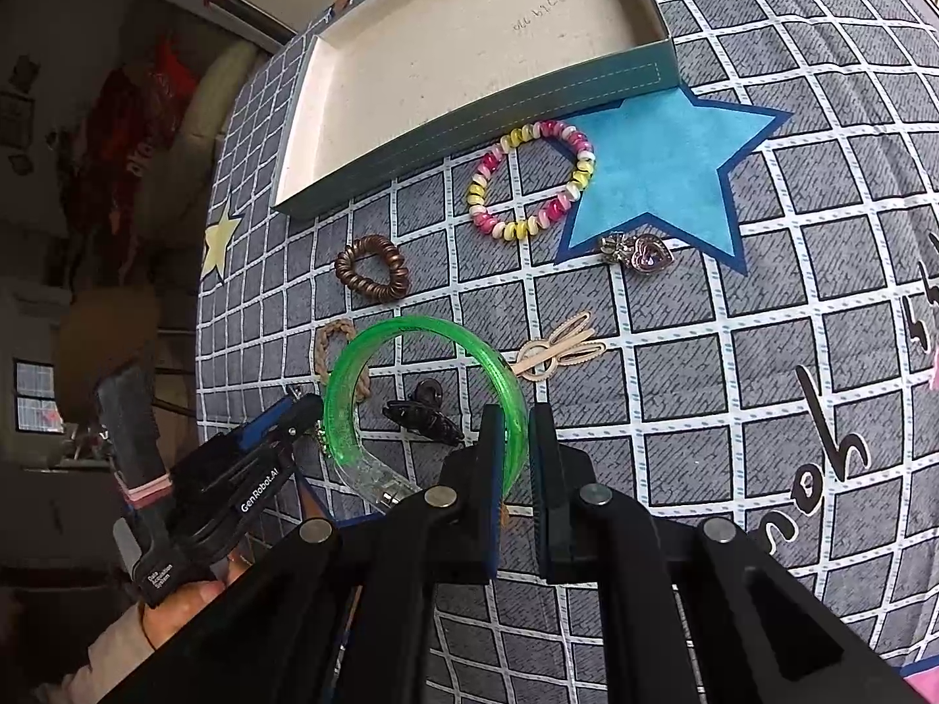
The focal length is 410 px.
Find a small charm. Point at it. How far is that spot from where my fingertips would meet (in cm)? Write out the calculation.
Where the fingertips would meet: pixel (515, 427), depth: about 12.9 cm
Small charm: pixel (646, 253), depth: about 16.7 cm
Ahead = object depth - fingertip depth = 16.7 - 12.9 = 3.8 cm
Right of the fingertips: about 5.7 cm
Down from the fingertips: about -6.3 cm
Total distance = sqrt(ahead^2 + right^2 + down^2) = sqrt(3.8^2 + 5.7^2 + (-6.3)^2) = 9.3 cm
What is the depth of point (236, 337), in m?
0.330
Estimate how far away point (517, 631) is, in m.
0.173
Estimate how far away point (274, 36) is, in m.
0.889
